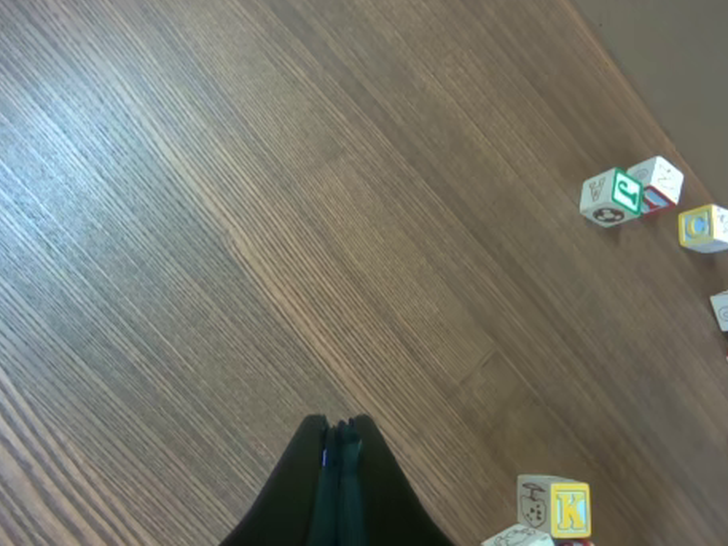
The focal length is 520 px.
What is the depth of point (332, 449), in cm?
8.0
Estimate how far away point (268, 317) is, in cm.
29.1
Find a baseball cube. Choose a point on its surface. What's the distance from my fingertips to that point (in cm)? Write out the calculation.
Where the fingertips would meet: at (339, 443), depth: about 9.5 cm
Baseball cube: at (555, 499), depth: about 29.7 cm
Ahead = object depth - fingertip depth = 29.7 - 9.5 = 20.2 cm
Right of the fingertips: about 12.3 cm
Down from the fingertips: about 10.4 cm
Distance = sqrt(ahead^2 + right^2 + down^2) = sqrt(20.2^2 + 12.3^2 + 10.4^2) = 25.8 cm
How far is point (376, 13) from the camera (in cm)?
37.0
